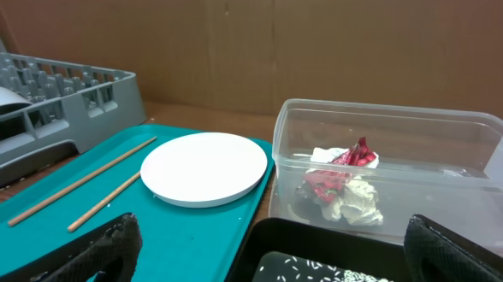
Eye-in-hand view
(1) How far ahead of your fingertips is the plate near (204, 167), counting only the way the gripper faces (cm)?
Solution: About 30 cm
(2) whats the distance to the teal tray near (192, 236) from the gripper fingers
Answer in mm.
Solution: About 258 mm
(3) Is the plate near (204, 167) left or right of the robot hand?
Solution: Left
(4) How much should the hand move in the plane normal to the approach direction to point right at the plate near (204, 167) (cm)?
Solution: Left 11 cm, then down 17 cm
